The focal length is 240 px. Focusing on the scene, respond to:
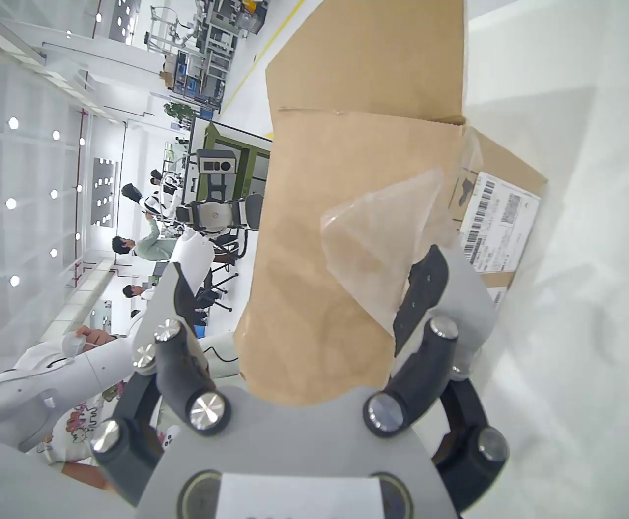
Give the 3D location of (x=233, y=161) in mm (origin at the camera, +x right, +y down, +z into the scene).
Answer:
(-129, -159, 417)

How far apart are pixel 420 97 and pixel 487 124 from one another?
0.570 ft

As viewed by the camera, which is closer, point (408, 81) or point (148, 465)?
point (148, 465)

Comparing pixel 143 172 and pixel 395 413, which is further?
pixel 143 172

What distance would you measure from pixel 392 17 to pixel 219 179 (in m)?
0.37

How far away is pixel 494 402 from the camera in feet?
0.78

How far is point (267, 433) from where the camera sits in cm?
5.4

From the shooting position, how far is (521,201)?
0.19 metres

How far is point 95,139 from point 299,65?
800.4cm

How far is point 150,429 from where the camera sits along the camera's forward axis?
2.59 inches

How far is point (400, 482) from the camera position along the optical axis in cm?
4.5

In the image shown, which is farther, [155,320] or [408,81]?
[408,81]

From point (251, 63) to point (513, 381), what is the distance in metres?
4.64

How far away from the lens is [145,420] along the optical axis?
0.07 m

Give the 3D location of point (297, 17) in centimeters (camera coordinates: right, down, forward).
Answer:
(-7.9, -246.2, 231.2)

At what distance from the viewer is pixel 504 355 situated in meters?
0.23

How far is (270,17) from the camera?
3068 mm

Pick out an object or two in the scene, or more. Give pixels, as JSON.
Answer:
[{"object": "printed label", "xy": [497, 216]}]
